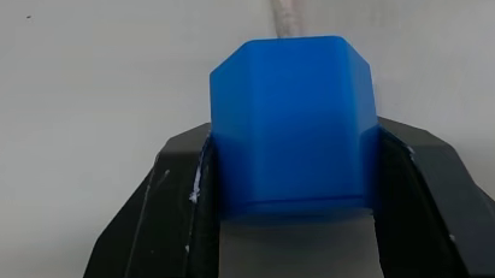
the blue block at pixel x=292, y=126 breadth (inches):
1.2
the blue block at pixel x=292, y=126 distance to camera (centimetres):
7.8
